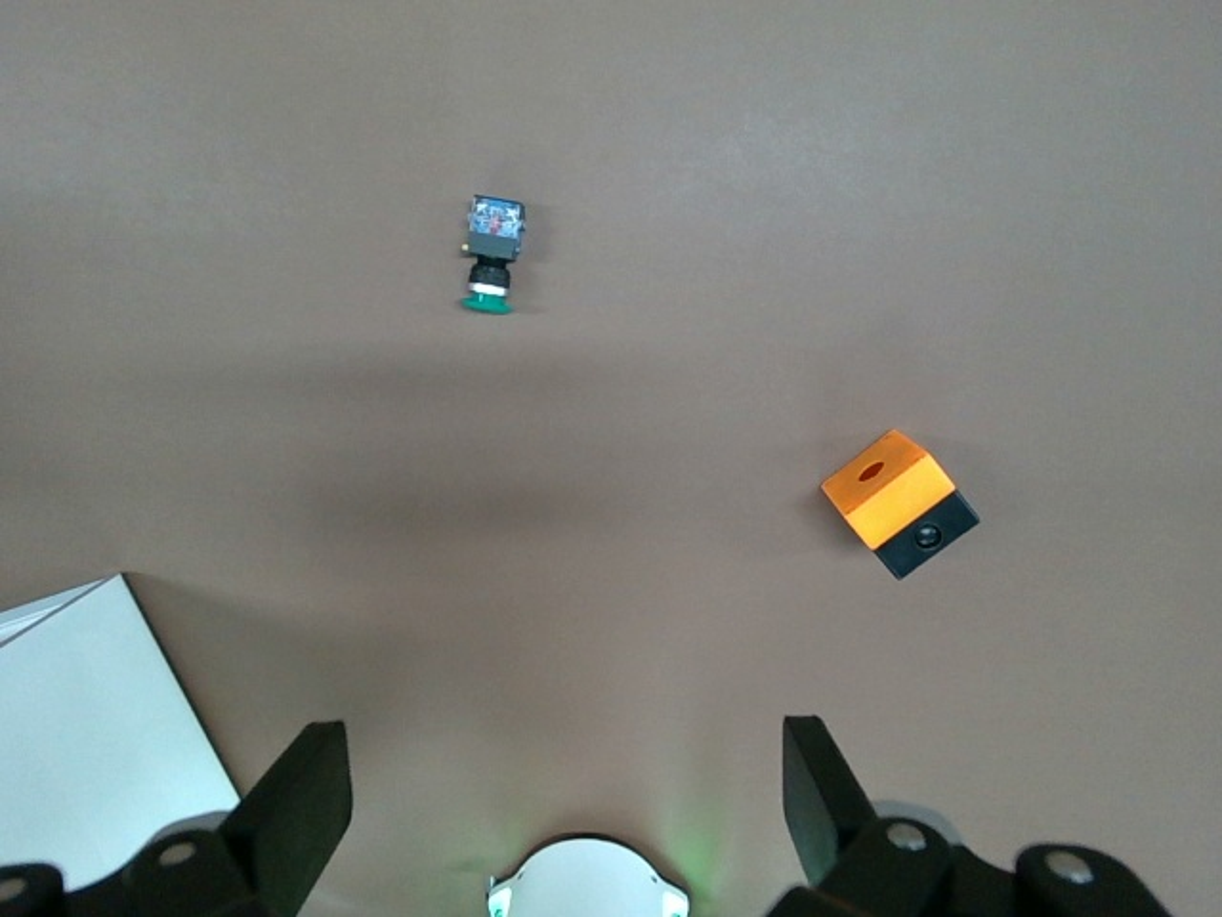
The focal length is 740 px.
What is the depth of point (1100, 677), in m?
0.63
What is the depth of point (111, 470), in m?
0.60
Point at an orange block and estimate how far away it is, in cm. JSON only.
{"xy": [892, 482], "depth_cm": 50.4}
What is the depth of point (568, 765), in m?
0.67
